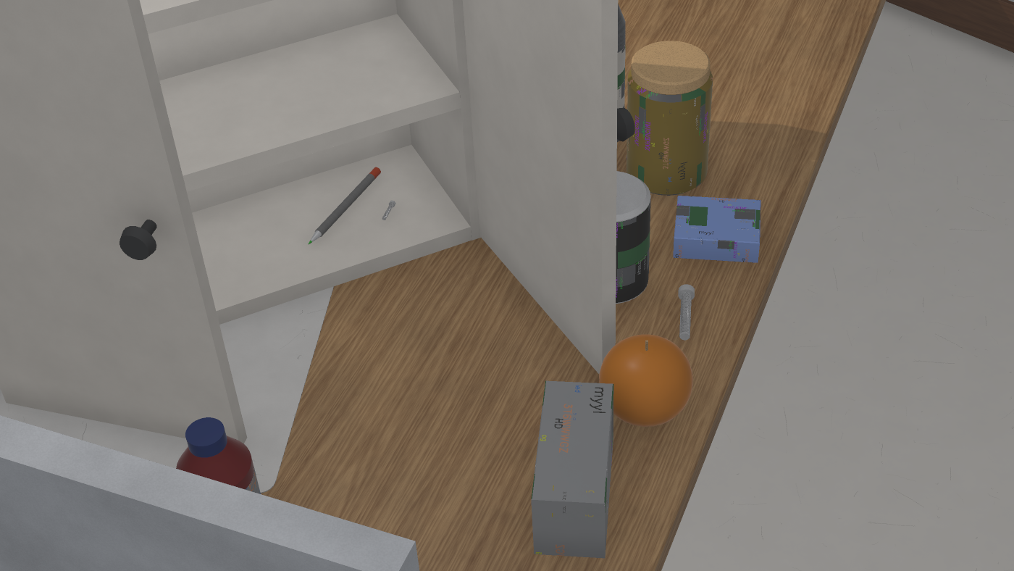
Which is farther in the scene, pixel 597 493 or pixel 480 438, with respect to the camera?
pixel 480 438

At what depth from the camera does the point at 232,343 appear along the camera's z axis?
4.488ft

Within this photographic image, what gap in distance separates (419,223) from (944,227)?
4.224ft

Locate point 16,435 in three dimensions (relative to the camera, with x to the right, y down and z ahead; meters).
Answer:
(-0.209, 0.064, 0.617)

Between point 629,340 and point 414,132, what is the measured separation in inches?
16.05

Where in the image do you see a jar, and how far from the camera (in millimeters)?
(669, 117), 1431 millimeters

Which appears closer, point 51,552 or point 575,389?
point 51,552

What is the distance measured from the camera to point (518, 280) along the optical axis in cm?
140.9

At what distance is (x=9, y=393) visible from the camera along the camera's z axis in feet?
4.288

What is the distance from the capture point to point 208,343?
1.179 m

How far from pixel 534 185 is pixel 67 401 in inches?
18.05

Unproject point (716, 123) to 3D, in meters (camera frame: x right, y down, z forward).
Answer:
(0.231, -0.179, 1.594)

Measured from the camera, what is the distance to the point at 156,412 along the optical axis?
4.143ft

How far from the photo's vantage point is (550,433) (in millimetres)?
1172

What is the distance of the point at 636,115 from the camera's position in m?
1.452

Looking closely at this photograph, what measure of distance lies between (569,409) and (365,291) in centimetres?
30.9

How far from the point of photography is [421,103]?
133.2 centimetres

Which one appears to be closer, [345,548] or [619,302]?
[345,548]
